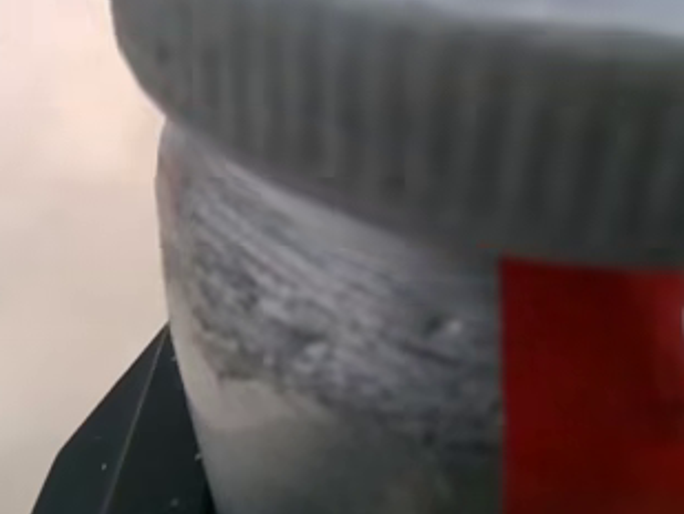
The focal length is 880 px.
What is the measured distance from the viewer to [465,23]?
46mm

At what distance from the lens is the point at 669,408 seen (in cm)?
5.5

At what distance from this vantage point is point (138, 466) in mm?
66

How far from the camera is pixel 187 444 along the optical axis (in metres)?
0.07

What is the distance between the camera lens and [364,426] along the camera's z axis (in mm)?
56

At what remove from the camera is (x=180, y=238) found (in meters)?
0.06
